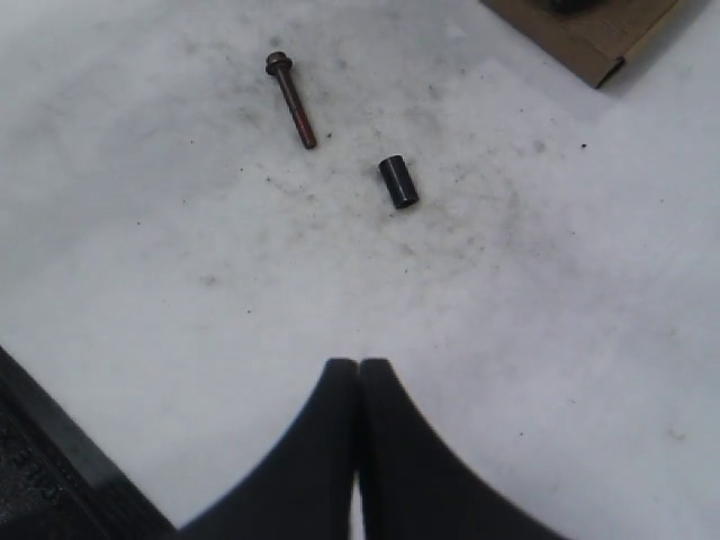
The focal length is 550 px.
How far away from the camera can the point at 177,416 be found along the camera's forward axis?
35.8 cm

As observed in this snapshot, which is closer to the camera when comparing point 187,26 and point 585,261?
point 585,261

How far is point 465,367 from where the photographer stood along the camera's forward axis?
1.197ft

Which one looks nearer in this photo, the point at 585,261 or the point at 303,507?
the point at 303,507

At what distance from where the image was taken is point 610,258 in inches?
15.07

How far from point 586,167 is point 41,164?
393 millimetres

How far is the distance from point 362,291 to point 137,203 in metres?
0.172

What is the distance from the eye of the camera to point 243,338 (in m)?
0.370

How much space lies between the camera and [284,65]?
0.406 meters

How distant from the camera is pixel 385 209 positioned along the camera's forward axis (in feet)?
1.285

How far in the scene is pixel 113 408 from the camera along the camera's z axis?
1.180ft

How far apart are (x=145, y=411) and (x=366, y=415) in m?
0.309

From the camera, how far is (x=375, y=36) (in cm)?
42.5

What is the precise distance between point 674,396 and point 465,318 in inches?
5.56

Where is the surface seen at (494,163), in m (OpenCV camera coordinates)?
(0.096, -0.060, 0.400)

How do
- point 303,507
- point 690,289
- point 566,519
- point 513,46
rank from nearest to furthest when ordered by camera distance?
1. point 303,507
2. point 566,519
3. point 690,289
4. point 513,46

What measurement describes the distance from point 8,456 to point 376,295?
0.836 ft

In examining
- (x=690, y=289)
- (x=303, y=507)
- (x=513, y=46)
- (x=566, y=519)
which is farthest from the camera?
(x=513, y=46)

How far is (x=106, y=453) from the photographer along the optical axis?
13.89 inches

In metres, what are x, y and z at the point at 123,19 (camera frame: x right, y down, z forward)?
(-0.184, -0.175, 0.430)

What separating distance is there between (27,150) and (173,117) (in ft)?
0.351

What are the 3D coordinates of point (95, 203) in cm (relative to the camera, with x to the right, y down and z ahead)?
(-18.9, -3.1, 39.4)

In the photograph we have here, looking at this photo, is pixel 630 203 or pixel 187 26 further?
pixel 187 26
